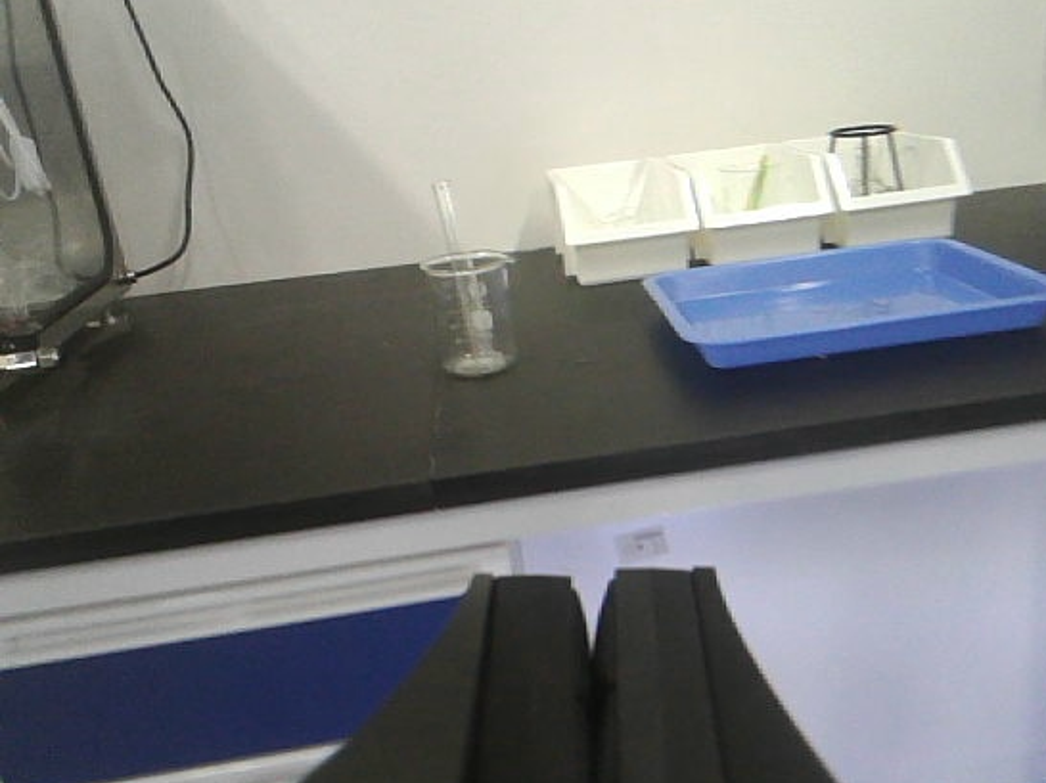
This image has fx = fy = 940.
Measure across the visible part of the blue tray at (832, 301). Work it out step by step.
True size ≈ 33.0 cm
Endpoints: (671, 323), (1043, 273)
Size in the image = √((1043 - 671)² + (323 - 273)²) = 375 px
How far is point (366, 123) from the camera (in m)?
1.270
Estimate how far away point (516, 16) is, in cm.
124.7
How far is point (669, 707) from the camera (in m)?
0.091
